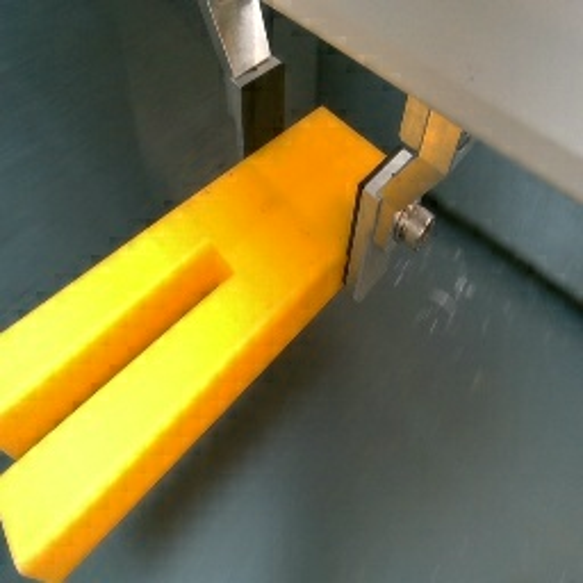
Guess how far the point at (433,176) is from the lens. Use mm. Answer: 98 mm.
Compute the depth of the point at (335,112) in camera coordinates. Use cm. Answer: 25.4 cm.
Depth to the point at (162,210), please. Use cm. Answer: 20.5 cm.
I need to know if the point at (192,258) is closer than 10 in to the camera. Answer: Yes.
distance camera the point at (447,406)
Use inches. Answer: 6.6 in.
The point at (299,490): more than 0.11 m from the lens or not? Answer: Yes.
